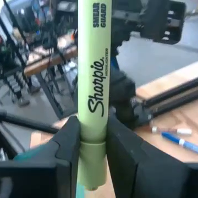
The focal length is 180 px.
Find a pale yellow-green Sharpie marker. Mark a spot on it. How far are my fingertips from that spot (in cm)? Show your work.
Where the fingertips would meet: at (93, 129), depth ≈ 10.9 cm
Pale yellow-green Sharpie marker: at (93, 82), depth ≈ 9.3 cm
Ahead = object depth − fingertip depth = 9.3 − 10.9 = -1.6 cm
Right of the fingertips ≈ -0.2 cm
Down from the fingertips ≈ -2.7 cm
Total distance = √(ahead² + right² + down²) = √((-1.6)² + (-0.2)² + (-2.7)²) = 3.1 cm
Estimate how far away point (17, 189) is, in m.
0.04
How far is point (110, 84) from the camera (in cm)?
46.4
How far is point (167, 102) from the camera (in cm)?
54.2
